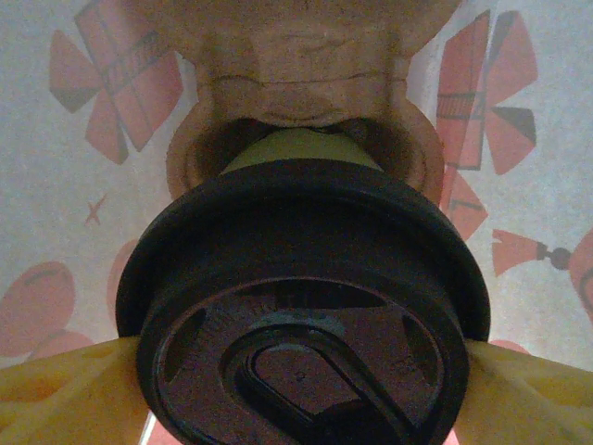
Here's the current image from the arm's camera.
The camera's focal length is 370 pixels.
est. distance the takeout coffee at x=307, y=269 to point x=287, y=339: 18 millimetres
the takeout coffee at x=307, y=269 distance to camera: 63 millimetres
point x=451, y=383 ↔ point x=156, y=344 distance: 62 millimetres
